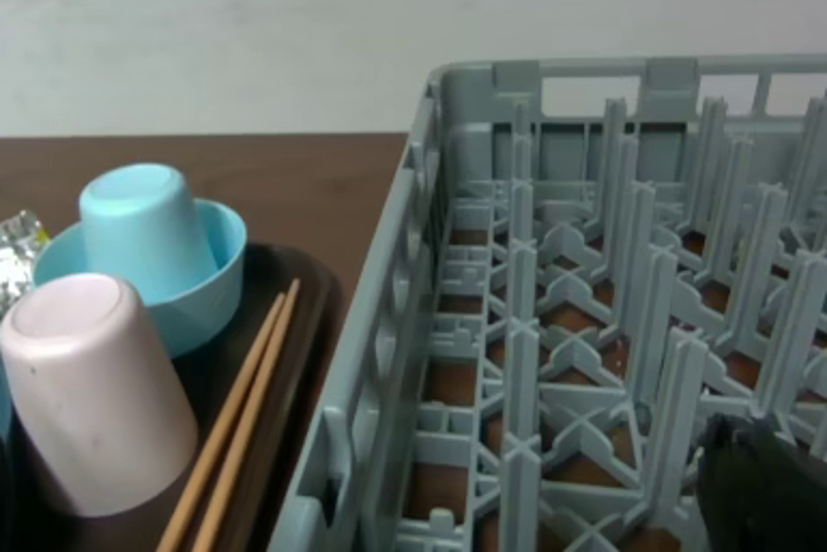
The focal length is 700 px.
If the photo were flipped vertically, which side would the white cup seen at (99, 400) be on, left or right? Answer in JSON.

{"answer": "left"}

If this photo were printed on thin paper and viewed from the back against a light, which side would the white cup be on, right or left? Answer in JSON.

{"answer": "right"}

